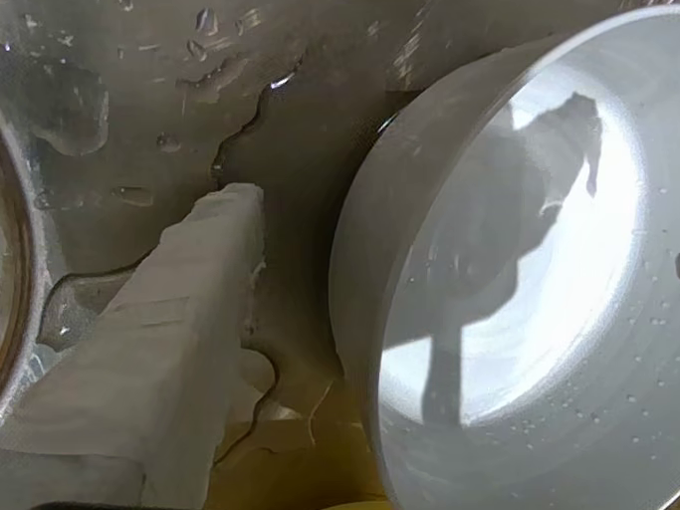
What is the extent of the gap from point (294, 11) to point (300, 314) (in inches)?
2.60

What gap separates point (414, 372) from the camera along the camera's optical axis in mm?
168

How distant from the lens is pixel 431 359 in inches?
6.68

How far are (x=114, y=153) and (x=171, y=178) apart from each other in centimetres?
1.1

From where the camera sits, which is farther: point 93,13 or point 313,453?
point 313,453

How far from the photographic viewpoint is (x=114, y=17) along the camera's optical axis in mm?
119

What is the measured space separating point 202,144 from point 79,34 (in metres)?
0.028

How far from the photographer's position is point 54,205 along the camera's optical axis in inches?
4.89

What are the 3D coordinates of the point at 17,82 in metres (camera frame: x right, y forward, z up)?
(-0.055, 0.116, 0.030)

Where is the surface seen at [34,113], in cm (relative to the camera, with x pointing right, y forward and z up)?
(-5.3, 11.9, 2.5)

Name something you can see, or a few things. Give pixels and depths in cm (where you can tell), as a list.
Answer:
- steel floor (155, 13): 12.2 cm
- pale blue-grey bowl (573, 323)

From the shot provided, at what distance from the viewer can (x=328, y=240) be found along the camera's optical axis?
0.488 feet

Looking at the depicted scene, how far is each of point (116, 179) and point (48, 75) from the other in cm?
2.1

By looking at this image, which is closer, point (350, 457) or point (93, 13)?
point (93, 13)

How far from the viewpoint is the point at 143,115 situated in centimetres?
12.6

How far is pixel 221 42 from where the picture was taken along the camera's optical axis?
128 millimetres

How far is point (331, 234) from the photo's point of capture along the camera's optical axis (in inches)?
5.85
